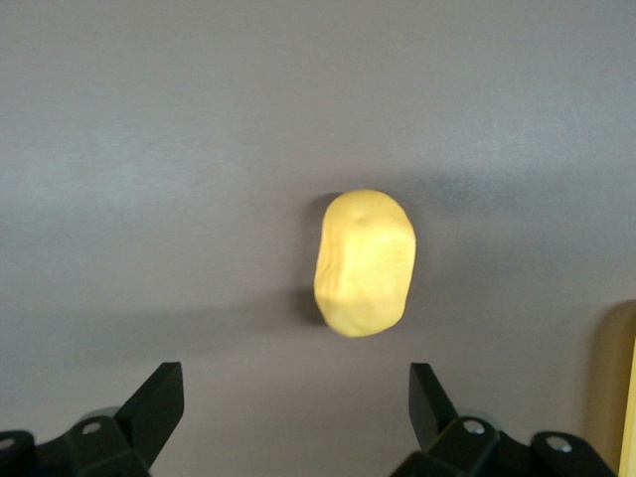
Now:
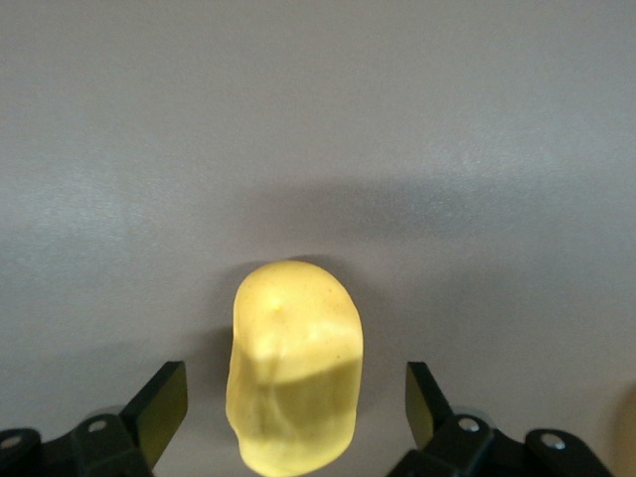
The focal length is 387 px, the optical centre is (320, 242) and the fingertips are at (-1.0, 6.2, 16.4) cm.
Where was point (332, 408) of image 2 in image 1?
[393, 286]
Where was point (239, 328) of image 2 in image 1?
[330, 232]
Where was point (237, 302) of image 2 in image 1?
[327, 216]
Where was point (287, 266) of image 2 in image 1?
[366, 192]
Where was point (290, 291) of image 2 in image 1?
[369, 207]
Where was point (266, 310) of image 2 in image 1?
[353, 218]
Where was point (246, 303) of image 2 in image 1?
[337, 214]
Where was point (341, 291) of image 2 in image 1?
[403, 213]
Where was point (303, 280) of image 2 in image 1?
[378, 200]
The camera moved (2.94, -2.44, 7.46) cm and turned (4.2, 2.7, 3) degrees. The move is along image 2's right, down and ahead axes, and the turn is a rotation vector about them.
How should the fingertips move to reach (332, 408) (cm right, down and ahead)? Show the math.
Same point in image 1: (393, 286)
Lens distortion: small
Without the rotation = (393, 286) rotated by (-4.2, -2.7, -3) degrees = (378, 311)
Shift in y = 311 − 408 = -97 px
Pixels from centre = 311 − 242 = 69 px
Depth = (focal length × move down − pixels from centre × move ahead) / shift = (387 × (-2.44) − 69 × 7.46) / (-97) = (-944.28 − 514.74) / (-97) = -1459.02 / (-97) = 15.0 cm
Right of the camera = (x − centre x) × depth / focal length = (332 − 320) × 15.0 / 387 = 0.5 cm
Down from the camera = (y − centre y) × depth / focal length = (408 − 242) × 15.0 / 387 = 6.4 cm
Offset = (right, down, depth) − fingertips = (0.5, 6.4, 15.0) − (-1.0, 6.2, 16.4) = (1.5, 0.2, -1.4) cm
Would the fingertips close on that exact spot? yes
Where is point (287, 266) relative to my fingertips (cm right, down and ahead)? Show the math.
Same point in image 1: (366, 192)
Lens distortion: small
Without the rotation = (366, 192) rotated by (-4.2, -2.7, -3) degrees = (345, 219)
Shift in x = 345 − 287 = 58 px
Pixels from centre = 345 − 320 = 25 px
Depth = (focal length × move right − pixels from centre × move ahead) / shift = (387 × 2.94 − 25 × 7.46) / 58 = (1137.78 − 186.5) / 58 = 951.28 / 58 = 16.4 cm
Right of the camera = (x − centre x) × depth / focal length = (287 − 320) × 16.4 / 387 = -1.4 cm
Down from the camera = (y − centre y) × depth / focal length = (266 − 242) × 16.4 / 387 = 1.0 cm
Offset = (right, down, depth) − fingertips = (-1.4, 1.0, 16.4) − (-1.0, 6.2, 16.4) = (-0.4, -5.2, 0.0) cm
Would the fingertips close on that exact spot? no
